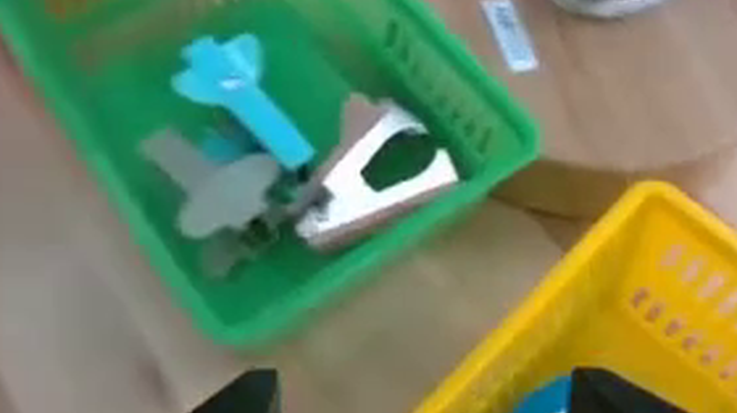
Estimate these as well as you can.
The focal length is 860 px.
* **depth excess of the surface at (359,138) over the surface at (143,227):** 6 cm.
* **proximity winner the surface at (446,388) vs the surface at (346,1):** The surface at (446,388).
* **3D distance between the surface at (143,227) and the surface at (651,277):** 15 cm.
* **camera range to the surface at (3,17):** 26 cm.
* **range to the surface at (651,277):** 26 cm.
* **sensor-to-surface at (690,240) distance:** 24 cm.
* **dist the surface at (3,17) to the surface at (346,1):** 11 cm.
